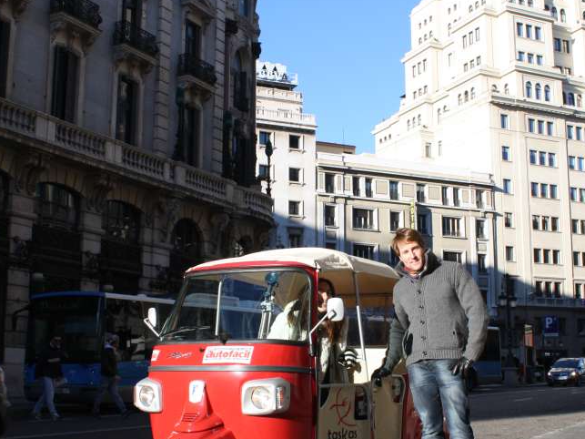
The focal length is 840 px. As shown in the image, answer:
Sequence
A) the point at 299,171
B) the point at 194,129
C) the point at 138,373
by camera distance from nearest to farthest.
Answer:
the point at 138,373 < the point at 194,129 < the point at 299,171

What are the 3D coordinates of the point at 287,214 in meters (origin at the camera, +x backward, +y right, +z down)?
(-65.98, -0.35, -0.39)

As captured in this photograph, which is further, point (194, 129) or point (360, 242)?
point (360, 242)

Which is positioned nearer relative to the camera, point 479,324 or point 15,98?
point 479,324

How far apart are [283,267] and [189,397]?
119 cm

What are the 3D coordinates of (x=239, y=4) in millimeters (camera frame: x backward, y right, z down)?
(-39318, -2453, -10030)

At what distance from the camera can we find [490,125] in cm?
7668

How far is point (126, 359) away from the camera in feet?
75.8

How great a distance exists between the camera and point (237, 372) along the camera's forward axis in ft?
18.8

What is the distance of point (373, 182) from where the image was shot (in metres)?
69.8

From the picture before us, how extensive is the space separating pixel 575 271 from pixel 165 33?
181 ft

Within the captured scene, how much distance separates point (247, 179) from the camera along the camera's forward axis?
3860 cm

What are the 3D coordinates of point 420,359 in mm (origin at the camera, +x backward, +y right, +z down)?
(-6328, 978, 1064)

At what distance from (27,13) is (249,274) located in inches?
943

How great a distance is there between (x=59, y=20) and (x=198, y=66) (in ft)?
24.8

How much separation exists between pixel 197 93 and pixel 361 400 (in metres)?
29.5

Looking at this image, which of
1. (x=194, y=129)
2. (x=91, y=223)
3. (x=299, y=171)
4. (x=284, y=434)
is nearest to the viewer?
(x=284, y=434)

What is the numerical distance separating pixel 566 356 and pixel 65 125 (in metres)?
58.3

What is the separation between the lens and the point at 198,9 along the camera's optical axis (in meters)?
35.1

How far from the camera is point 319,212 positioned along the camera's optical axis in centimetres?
6664

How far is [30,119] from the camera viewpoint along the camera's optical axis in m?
26.4

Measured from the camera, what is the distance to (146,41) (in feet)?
105

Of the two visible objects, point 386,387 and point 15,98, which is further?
point 15,98
